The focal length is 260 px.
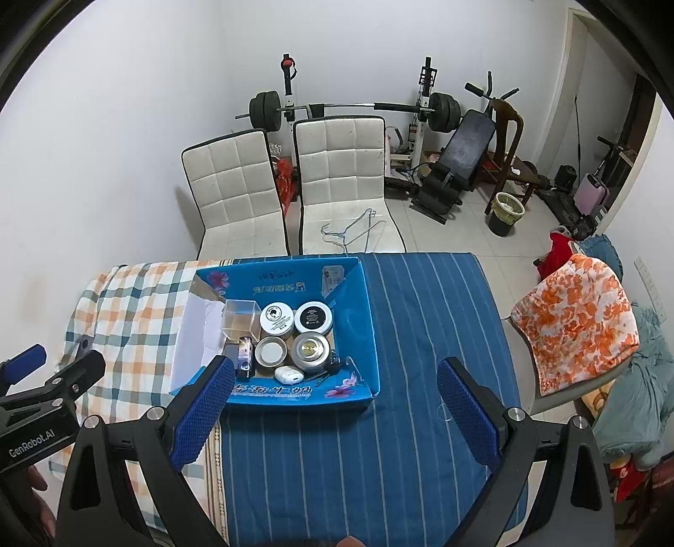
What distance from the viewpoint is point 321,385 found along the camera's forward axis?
0.414 meters

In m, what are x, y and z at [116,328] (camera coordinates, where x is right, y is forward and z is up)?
(-0.585, 0.505, -0.117)

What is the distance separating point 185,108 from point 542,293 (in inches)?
72.59

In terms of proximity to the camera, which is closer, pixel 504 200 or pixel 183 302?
pixel 183 302

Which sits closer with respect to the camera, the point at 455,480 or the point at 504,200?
the point at 455,480

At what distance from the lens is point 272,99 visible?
1417 mm

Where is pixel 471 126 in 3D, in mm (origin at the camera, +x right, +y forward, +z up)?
(1007, 1448, 1168)

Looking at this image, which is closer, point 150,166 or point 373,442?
point 373,442

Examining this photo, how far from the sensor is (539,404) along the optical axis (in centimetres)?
60.2

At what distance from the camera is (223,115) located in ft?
4.776

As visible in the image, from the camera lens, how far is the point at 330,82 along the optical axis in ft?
5.100

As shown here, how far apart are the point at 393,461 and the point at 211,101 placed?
6.531 feet

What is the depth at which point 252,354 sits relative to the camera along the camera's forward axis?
459 millimetres

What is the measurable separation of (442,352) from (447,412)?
4.90 inches

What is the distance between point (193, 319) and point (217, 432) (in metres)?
0.225

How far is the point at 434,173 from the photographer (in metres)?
1.620

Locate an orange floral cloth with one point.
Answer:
(577, 320)

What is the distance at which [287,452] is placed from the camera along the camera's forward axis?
0.383 meters
